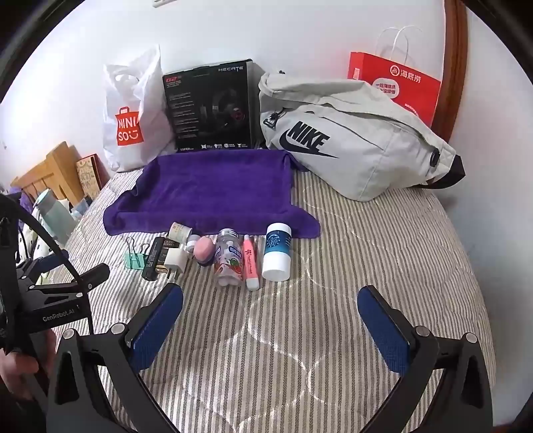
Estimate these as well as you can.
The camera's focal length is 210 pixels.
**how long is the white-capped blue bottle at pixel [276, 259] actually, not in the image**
It comes to about 8.1 cm.

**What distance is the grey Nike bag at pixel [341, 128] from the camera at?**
About 31.2 cm.

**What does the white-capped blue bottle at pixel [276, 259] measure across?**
About 3.3 cm.

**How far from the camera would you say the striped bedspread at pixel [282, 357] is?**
19.7 cm from the camera.

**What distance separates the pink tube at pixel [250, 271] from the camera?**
26.4 cm or so.

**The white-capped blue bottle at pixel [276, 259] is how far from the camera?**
Its depth is about 25.3 cm.

